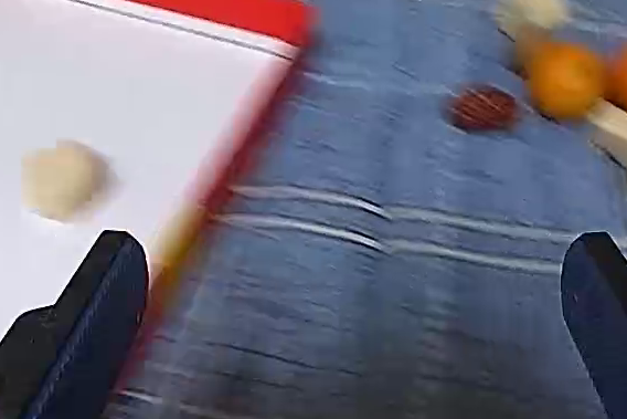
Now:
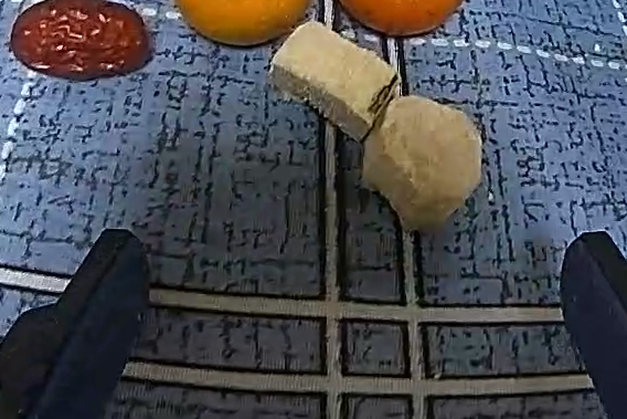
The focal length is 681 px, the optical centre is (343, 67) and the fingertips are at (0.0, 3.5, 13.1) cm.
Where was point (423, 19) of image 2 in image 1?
out of view
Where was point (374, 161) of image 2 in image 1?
out of view
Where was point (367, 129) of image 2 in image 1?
out of view
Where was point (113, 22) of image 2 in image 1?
[504, 105]
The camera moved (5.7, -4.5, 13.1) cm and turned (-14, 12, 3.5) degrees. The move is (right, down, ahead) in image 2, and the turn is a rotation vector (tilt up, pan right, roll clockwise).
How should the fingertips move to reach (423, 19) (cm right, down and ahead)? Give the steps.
Match in image 1: out of view, so can't triangulate
Depth ~ 15.9 cm
Right of the camera = (x - centre x) * depth / focal length = (423 - 343) * 15.9 / 681 = 1.9 cm
Down from the camera = (y - centre y) * depth / focal length = (19 - 67) * 15.9 / 681 = -1.1 cm
Offset = (right, down, depth) - fingertips = (1.9, -1.1, 15.9) - (0.0, 3.5, 13.1) = (1.9, -4.6, 2.8) cm
If I closed now, would that point be between the fingertips? no
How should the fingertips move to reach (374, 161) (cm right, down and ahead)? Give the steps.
Match in image 1: out of view, so can't triangulate
Depth ~ 13.2 cm
Right of the camera = (x - centre x) * depth / focal length = (374 - 343) * 13.2 / 681 = 0.6 cm
Down from the camera = (y - centre y) * depth / focal length = (161 - 67) * 13.2 / 681 = 1.8 cm
Offset = (right, down, depth) - fingertips = (0.6, 1.8, 13.2) - (0.0, 3.5, 13.1) = (0.6, -1.7, 0.1) cm
If I closed now, would that point be between the fingertips? maybe
